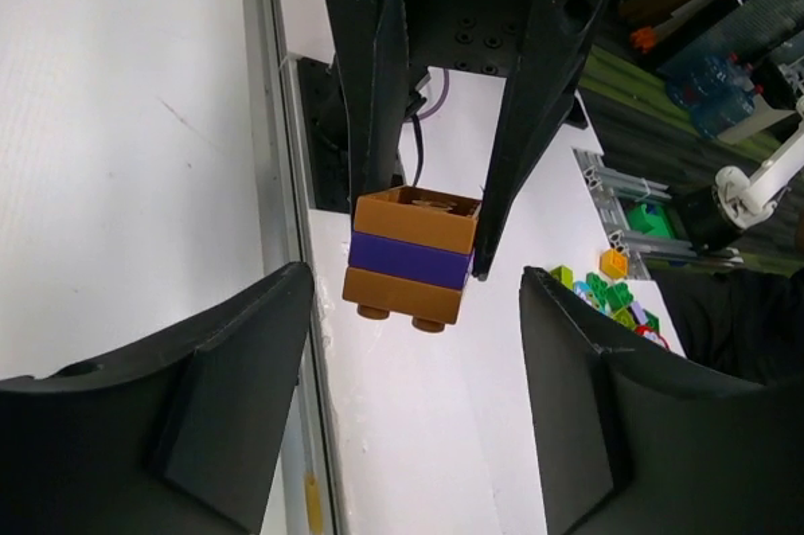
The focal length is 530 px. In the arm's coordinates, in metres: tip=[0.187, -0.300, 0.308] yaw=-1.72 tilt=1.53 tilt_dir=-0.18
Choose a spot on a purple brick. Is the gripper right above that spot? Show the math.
Purple brick: pixel (381, 254)
Going straight down, the gripper lands at: (408, 277)
Offset right in the image ≈ -0.011 m
Offset up in the image ≈ 0.001 m
Image right, in the arm's axes = (cos(yaw), sin(yaw)) = (cos(-1.72), sin(-1.72)) = (-0.149, -0.989)
Image up, in the arm's axes = (-sin(yaw), cos(yaw)) = (0.989, -0.149)
Move = offset right × image right + offset up × image up = -0.011 × (-0.149, -0.989) + 0.001 × (0.989, -0.149) = (0.003, 0.011) m
New position = tip + move = (0.187, -0.300) + (0.003, 0.011) = (0.190, -0.289) m
Length of the move = √(0.003² + 0.011²) = 0.011 m
Lined up (within 0.02 m)? 0.011 < 0.02, so yes
